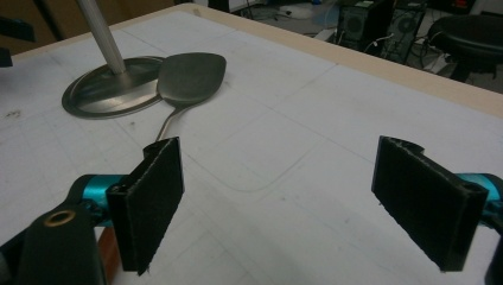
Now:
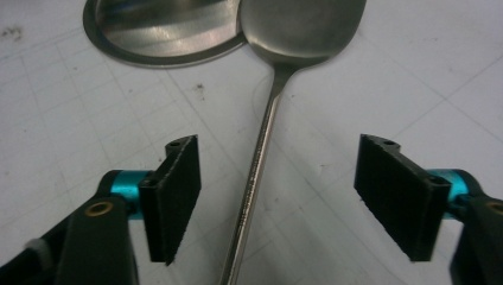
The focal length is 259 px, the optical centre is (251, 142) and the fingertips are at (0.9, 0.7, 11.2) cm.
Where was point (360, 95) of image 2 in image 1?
[224, 114]
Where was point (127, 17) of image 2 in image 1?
[92, 96]
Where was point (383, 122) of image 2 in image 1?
[235, 124]
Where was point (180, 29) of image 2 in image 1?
[123, 97]
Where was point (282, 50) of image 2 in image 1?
[181, 98]
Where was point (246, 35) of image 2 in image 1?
[160, 94]
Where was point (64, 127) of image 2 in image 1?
[46, 154]
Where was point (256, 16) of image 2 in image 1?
[167, 84]
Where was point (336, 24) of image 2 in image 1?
[211, 81]
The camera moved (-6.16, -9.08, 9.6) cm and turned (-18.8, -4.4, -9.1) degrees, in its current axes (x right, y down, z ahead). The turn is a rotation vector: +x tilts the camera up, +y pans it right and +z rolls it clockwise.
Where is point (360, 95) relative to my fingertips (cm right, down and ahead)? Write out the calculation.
Match in image 1: (224, 114)
Lens distortion: small
Without the rotation = (224, 114) rotated by (18.8, 4.4, 9.1) degrees = (255, 19)
Disparity in x = 255 - 360 = -105 px
Pixels from centre = 255 - 251 = 4 px
Depth = (focal length × move right - pixels from centre × move ahead) / disparity = (259 × (-6.16) - 4 × 9.6) / (-105) = (-1595.44 - 38.4) / (-105) = -1633.84 / (-105) = 15.6 cm
Right of the camera = (x - centre x) × depth / focal length = (360 - 251) × 15.6 / 259 = 6.6 cm
Down from the camera = (y - centre y) × depth / focal length = (95 - 142) × 15.6 / 259 = -2.8 cm
From the fingertips = (right, down, depth) - fingertips = (6.6, -2.8, 15.6) - (0.9, 0.7, 11.2) = (5.7, -3.5, 4.4) cm
Between the fingers? no
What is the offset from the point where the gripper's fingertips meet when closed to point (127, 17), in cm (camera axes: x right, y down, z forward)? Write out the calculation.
Match in image 1: (92, 96)
Lens distortion: small
Without the rotation = (92, 96) rotated by (18.8, 4.4, 9.1) degrees = (116, -23)
Disparity in y = -23 - 17 = -40 px
Pixels from centre = -23 - 142 = -165 px
Depth = (focal length × move down - pixels from centre × move ahead) / disparity = (259 × (-9.08) - (-165) × 9.6) / (-40) = (-2351.72 - (-1584)) / (-40) = -767.72 / (-40) = 19.2 cm
Right of the camera ≈ -9.3 cm
Down from the camera ≈ -9.4 cm
From the fingertips = (right, down, depth) - fingertips = (-9.3, -9.4, 19.2) - (0.9, 0.7, 11.2) = (-10.2, -10.1, 8.0) cm
Between the fingers? no
